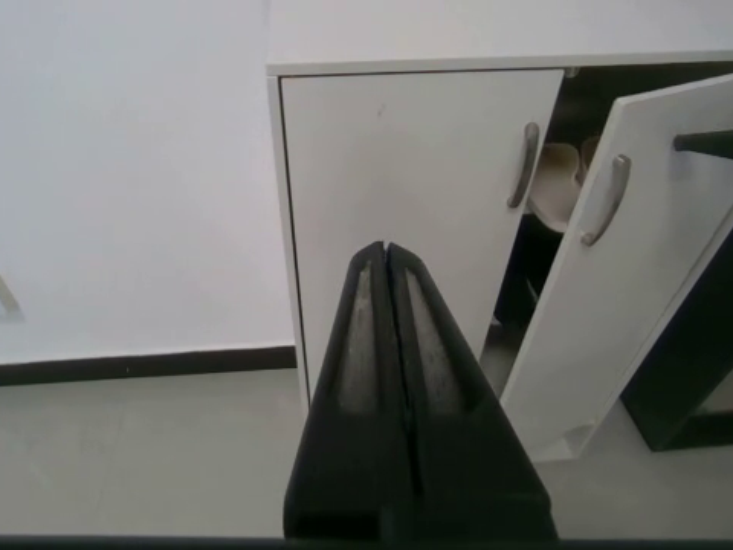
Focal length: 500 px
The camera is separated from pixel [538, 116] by 44.6 centimeters.
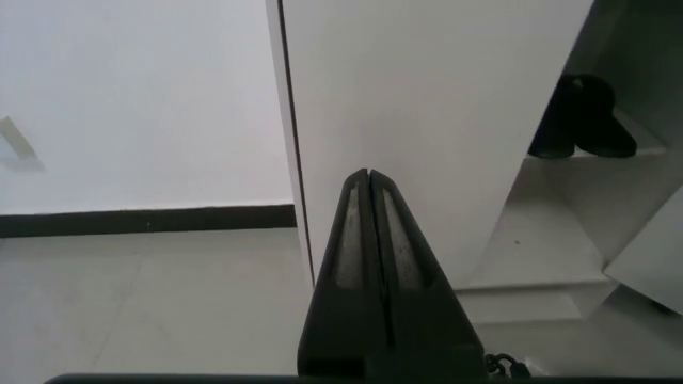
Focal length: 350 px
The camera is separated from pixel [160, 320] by 63.8 centimeters.
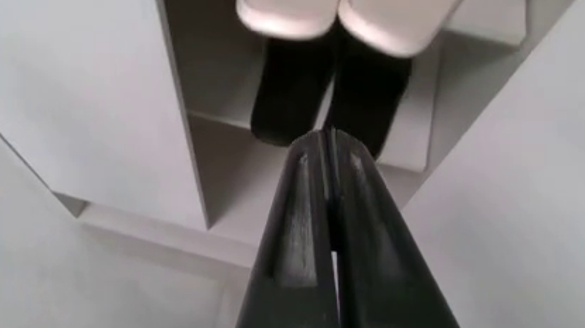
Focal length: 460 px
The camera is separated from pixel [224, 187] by 75.8 centimeters.
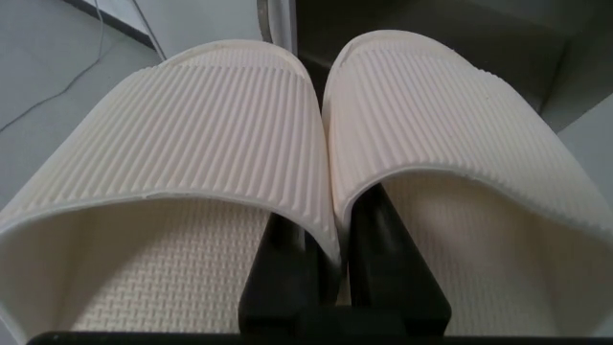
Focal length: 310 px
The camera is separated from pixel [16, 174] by 105.1 centimeters.
